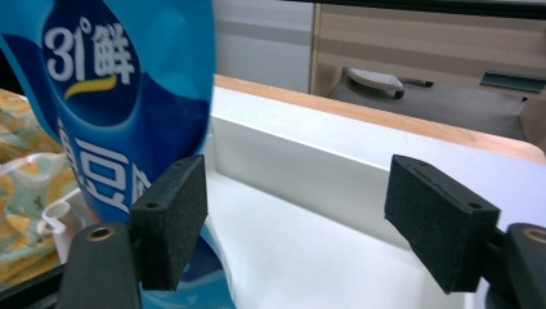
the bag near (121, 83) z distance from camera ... 0.126 m
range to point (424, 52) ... 1.277 m
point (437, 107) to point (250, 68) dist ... 1.209 m
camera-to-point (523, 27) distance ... 1.065 m
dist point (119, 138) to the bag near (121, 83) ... 0.029 m
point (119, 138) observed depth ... 0.140 m
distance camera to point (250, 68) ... 1.747 m
